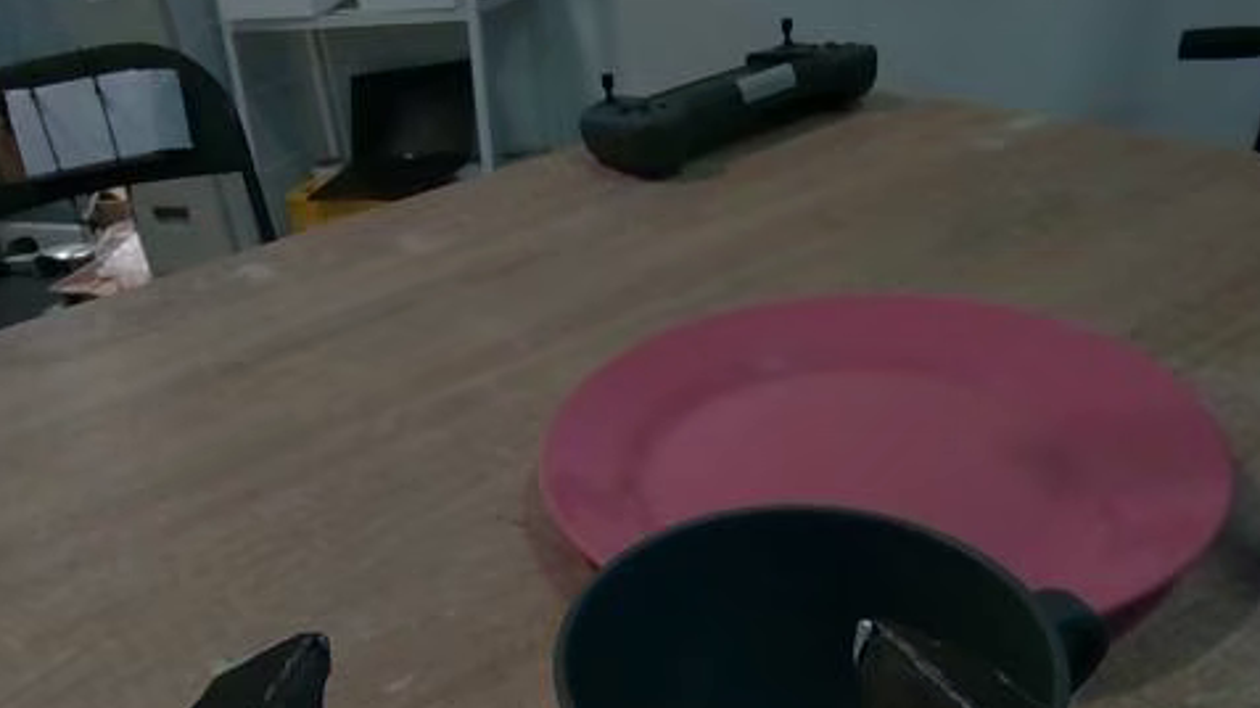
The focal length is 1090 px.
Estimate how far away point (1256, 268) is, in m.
0.459
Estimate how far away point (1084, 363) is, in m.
0.384
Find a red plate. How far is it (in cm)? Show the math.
Position in the image: (1028, 437)
Edges: (563, 409), (1231, 475)
Span in the image = √((1231 - 563)² + (475 - 409)²) = 671 px
Real span ≈ 21.3 cm
Distance from the camera = focal length × real span / span in the image = 1090 × 21.3 / 671 = 34.6 cm
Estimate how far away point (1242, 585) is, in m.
0.294
